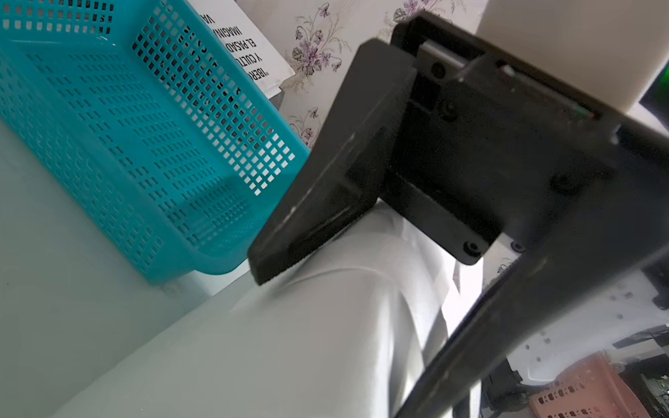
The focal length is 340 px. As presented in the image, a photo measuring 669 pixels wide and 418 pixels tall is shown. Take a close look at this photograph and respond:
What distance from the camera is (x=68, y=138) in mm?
253

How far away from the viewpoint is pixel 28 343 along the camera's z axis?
0.226 m

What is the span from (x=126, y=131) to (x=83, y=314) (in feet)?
0.696

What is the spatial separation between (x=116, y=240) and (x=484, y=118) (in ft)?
1.019

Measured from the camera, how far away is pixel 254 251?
0.311 feet

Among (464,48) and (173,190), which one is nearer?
(464,48)

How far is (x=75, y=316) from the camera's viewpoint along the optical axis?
0.841ft

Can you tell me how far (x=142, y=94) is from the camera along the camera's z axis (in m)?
0.443

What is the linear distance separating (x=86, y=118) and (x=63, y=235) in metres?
0.139

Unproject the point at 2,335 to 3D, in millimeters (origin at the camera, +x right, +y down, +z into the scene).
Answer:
(-226, 81, 219)

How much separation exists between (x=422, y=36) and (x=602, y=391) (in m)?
0.905

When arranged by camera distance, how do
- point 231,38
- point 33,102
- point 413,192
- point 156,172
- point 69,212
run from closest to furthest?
point 413,192, point 33,102, point 69,212, point 156,172, point 231,38

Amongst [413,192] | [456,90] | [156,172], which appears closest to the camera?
[456,90]

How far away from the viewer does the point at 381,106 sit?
0.351 ft

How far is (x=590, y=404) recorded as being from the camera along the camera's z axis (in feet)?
2.409

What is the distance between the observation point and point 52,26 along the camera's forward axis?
1.219ft

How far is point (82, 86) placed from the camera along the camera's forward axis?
0.379 m

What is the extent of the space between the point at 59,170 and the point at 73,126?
87mm

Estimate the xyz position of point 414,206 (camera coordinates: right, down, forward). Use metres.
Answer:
(0.033, -0.001, 0.145)

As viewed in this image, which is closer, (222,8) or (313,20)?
(222,8)

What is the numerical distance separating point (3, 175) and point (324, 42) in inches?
23.38

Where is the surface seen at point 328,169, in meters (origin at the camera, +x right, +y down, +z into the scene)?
(-0.002, -0.011, 0.100)

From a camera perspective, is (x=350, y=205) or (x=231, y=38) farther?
(x=231, y=38)
